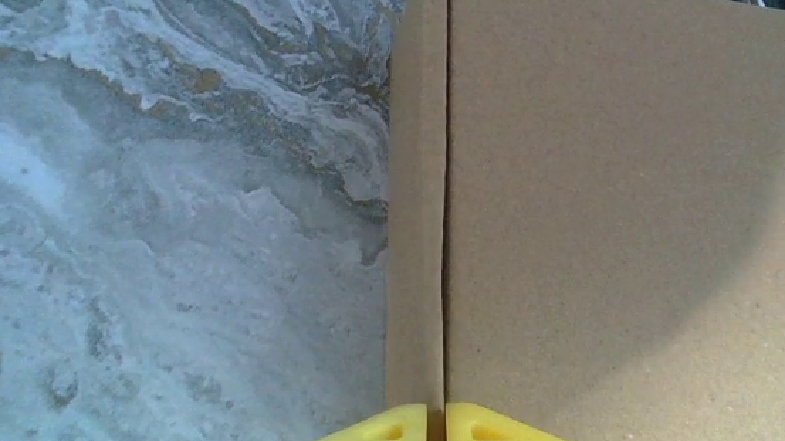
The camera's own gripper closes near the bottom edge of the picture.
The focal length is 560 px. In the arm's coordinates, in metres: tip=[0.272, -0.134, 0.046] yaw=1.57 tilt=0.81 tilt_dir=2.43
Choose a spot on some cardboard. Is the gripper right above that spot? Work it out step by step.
Cardboard: pixel (632, 261)
Going straight down, the gripper lands at: (342, 405)
Offset right in the image ~ 0.042 m
Offset up in the image ~ 0.030 m
Image right, in the arm's axes = (cos(yaw), sin(yaw)) = (cos(1.57), sin(1.57)) = (0.001, 1.000)
Image up, in the arm's axes = (-sin(yaw), cos(yaw)) = (-1.000, 0.001)
Move = offset right * image right + offset up * image up = 0.042 * (0.001, 1.000) + 0.030 * (-1.000, 0.001) = (-0.030, 0.042) m
Target = tip + move = (0.272, -0.134) + (-0.030, 0.042) = (0.242, -0.092) m
Length of the move = sqrt((-0.030)**2 + 0.042**2) = 0.052 m
Lined up (within 0.02 m)? 0.052 >= 0.02, so no
